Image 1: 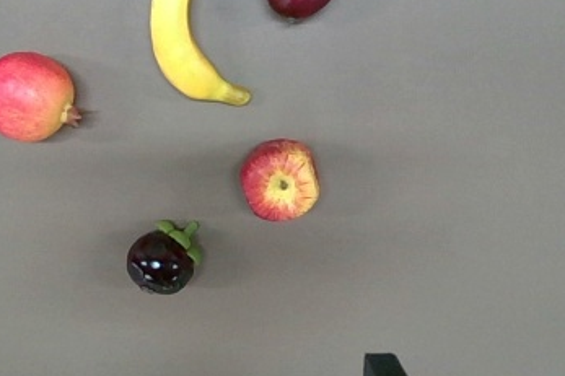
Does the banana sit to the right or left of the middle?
Left.
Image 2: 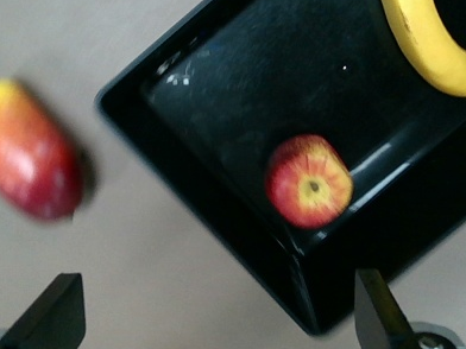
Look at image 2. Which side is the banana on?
Right.
